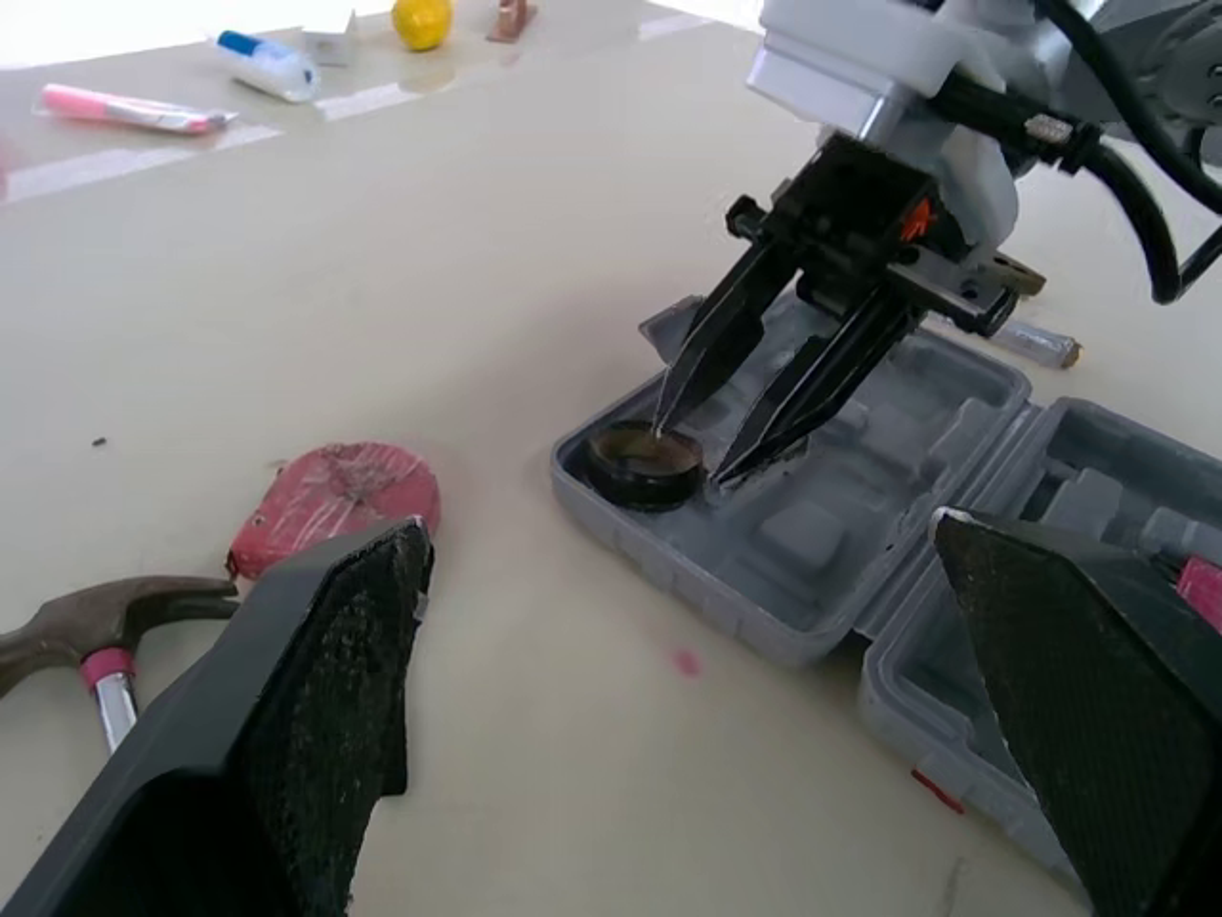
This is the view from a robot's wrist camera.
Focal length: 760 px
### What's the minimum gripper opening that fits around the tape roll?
1.7 inches

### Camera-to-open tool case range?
9.7 inches

